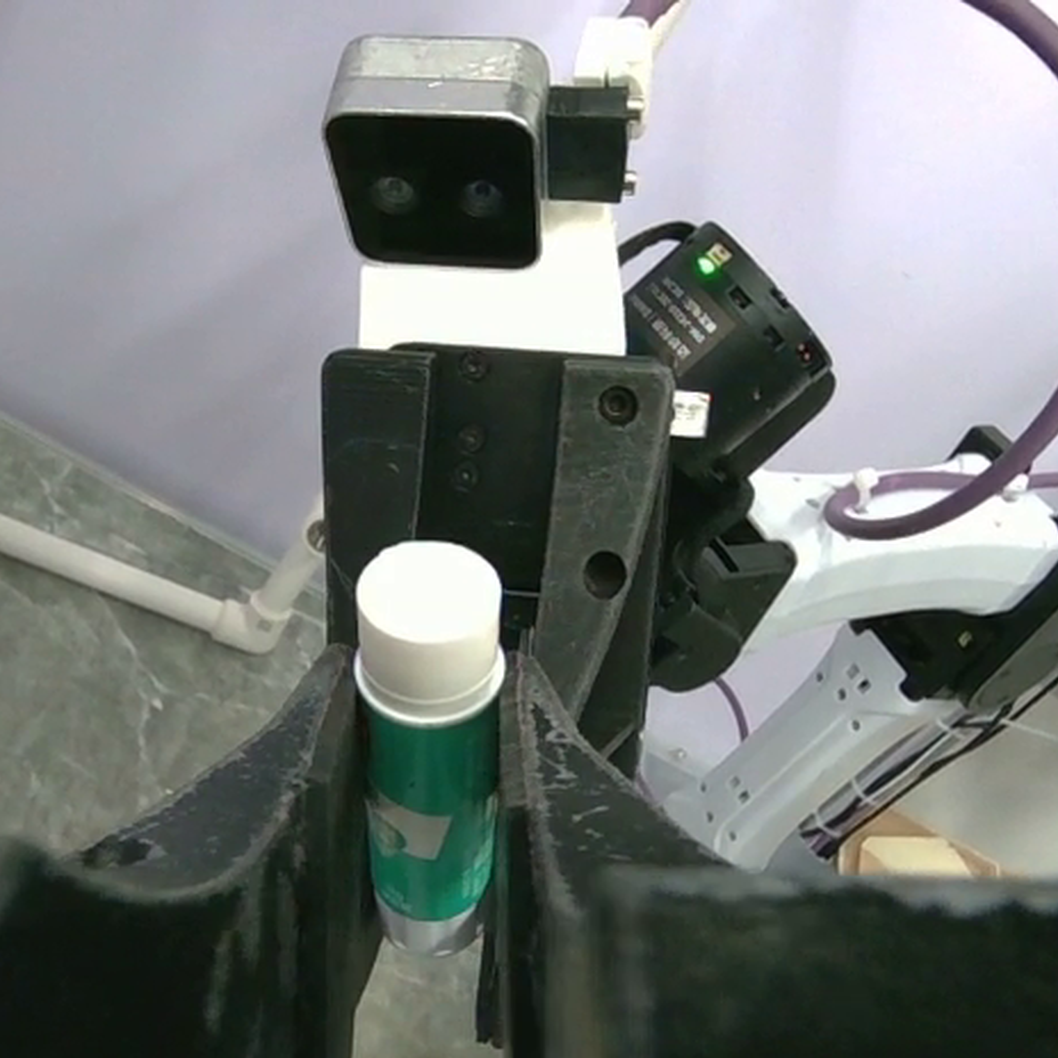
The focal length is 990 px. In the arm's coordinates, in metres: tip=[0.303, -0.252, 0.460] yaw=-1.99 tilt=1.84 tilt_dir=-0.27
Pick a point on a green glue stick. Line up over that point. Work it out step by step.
Green glue stick: pixel (427, 666)
Where the gripper would land: below the picture
Gap right in the picture ≈ -0.011 m
Gap up in the picture ≈ -0.025 m (measured parallel to the ground, though from here the point appears above the landing spot)
Picture right, in the arm's axes = (cos(yaw), sin(yaw)) = (cos(-1.99), sin(-1.99)) = (-0.407, -0.913)
Picture up, in the arm's axes = (-sin(yaw), cos(yaw)) = (0.913, -0.407)
Move = gap right × picture right + gap up × picture up = -0.011 × (-0.407, -0.913) + (-0.025) × (0.913, -0.407) = (-0.018, 0.020) m
New position = tip + move = (0.303, -0.252) + (-0.018, 0.020) = (0.285, -0.232) m
Distance to move = √((-0.018)² + 0.020²) = 0.027 m
Lined up before the move (within 0.02 m)? 0.027 ≥ 0.02, so no
